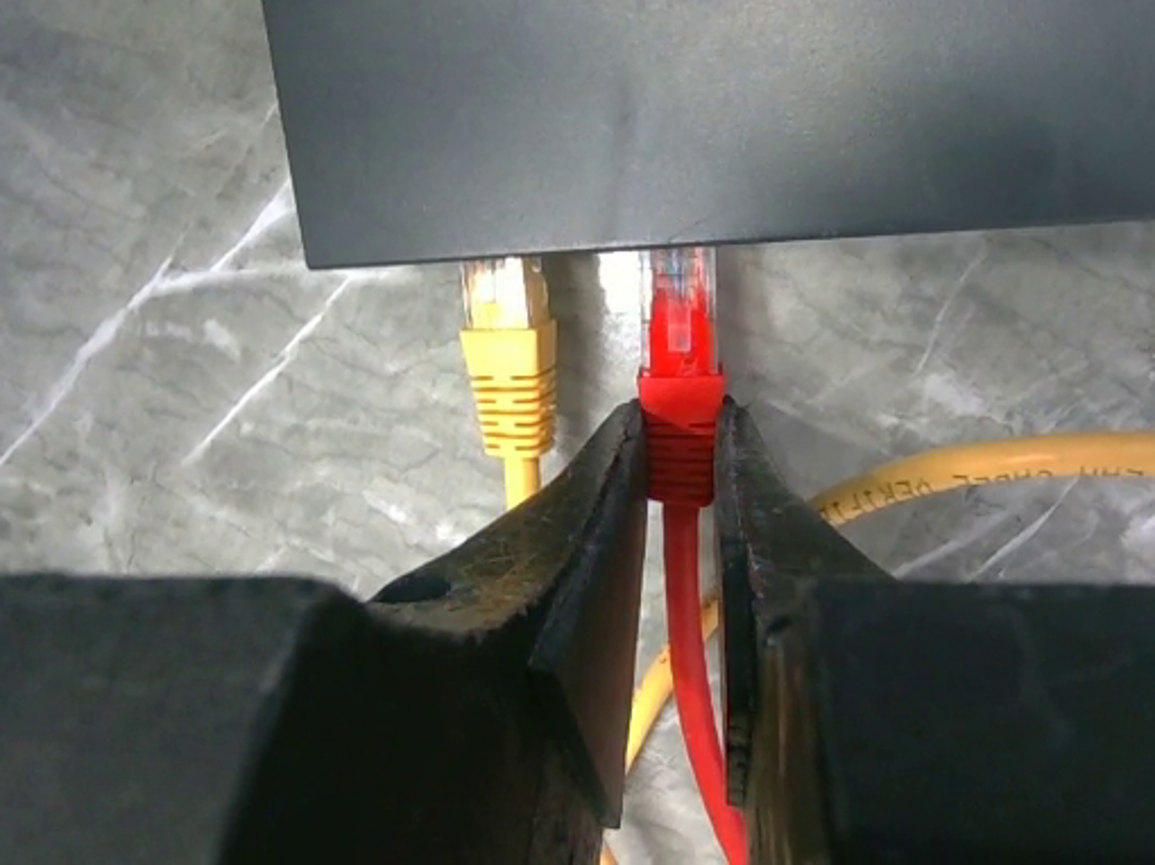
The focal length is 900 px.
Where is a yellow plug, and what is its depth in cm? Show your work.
Position in the image: (506, 338)
Endpoints: (472, 382), (555, 382)
Size in pixels = 555 − 472 = 83 px
Physical size ≈ 1.3 cm
Depth = focal length × physical size ÷ size in pixels = 900 × 1.3 ÷ 83 = 14.1 cm
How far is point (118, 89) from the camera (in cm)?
16.6
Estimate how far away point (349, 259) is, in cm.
12.9
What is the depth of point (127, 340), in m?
0.179
